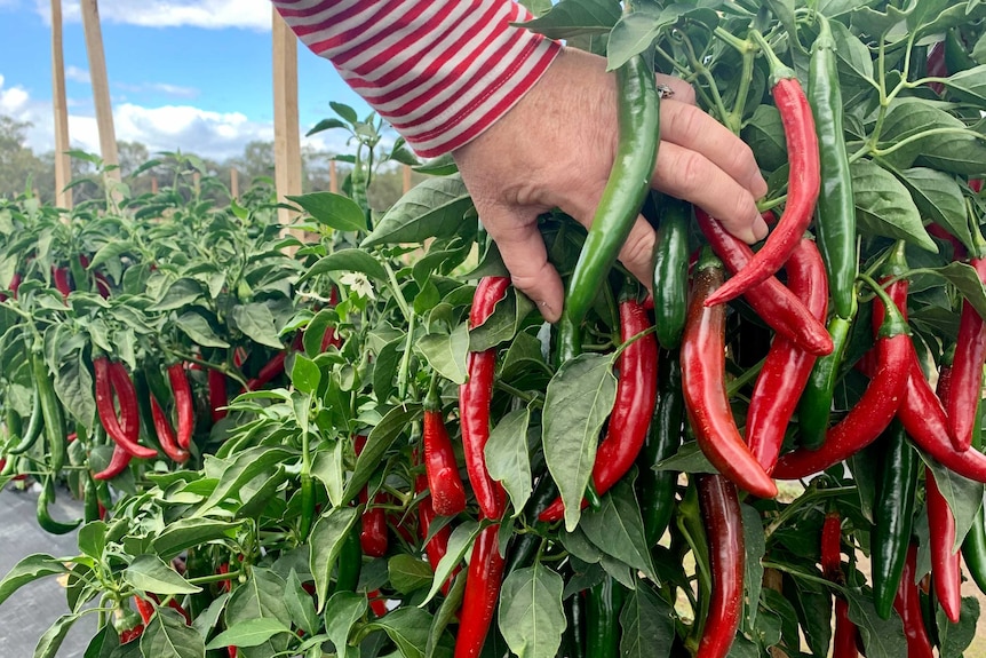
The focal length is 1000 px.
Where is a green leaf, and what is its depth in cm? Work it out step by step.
Position in the image: (575, 425)
Edges: (566, 528), (587, 354)
Size in pixels = sqrt((587 - 566)^2 + (528 - 354)^2) = 175 px
Physical size: about 7.5 cm
Depth = focal length * physical size / size in pixels = 1000 * 7.5 / 175 = 42.9 cm
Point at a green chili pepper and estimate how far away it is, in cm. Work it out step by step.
Position in the image: (615, 195)
Edges: (565, 359), (650, 66)
Size in pixels = sqrt((650 - 565)^2 + (359 - 66)^2) = 305 px
Physical size: about 12.1 cm
Depth = focal length * physical size / size in pixels = 1000 * 12.1 / 305 = 39.7 cm
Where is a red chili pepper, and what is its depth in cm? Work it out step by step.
Position in the image: (479, 403)
Edges: (484, 277), (484, 515)
Size in pixels = 515 - 277 = 238 px
Physical size: about 11.3 cm
Depth = focal length * physical size / size in pixels = 1000 * 11.3 / 238 = 47.5 cm
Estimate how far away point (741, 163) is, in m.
0.405
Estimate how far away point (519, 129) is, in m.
0.424
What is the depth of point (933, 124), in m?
0.419
